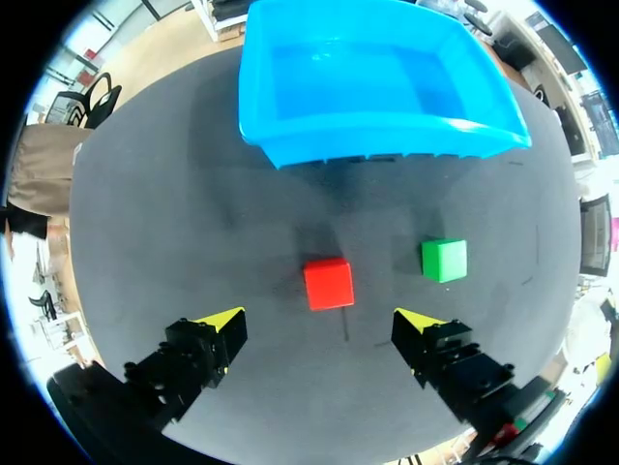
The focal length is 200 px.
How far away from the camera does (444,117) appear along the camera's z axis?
0.271 feet

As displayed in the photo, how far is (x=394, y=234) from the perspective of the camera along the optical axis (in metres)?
0.158

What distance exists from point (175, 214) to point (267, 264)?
0.103 m

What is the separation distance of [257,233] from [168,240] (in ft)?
0.312

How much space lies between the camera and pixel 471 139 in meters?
0.104

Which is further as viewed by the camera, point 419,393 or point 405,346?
point 419,393

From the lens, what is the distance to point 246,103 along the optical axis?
0.083 m

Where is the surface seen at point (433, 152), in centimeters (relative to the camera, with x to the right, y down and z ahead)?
(10.0, -7.3, 14.6)

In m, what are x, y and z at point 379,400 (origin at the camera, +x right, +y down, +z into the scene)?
(0.067, 0.181, 0.164)

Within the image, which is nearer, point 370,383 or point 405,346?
point 405,346

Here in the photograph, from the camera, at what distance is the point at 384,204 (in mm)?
157

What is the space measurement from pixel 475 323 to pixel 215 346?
0.241 metres

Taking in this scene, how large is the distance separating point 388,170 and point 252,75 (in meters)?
0.124

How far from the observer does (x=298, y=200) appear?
0.513ft

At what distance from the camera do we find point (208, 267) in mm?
158

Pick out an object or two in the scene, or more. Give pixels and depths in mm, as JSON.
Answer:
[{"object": "green cube", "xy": [445, 261], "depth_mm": 129}, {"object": "red cube", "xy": [329, 283], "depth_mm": 131}, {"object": "blue plastic box", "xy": [368, 83], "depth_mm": 147}]

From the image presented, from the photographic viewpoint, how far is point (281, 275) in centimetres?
15.8
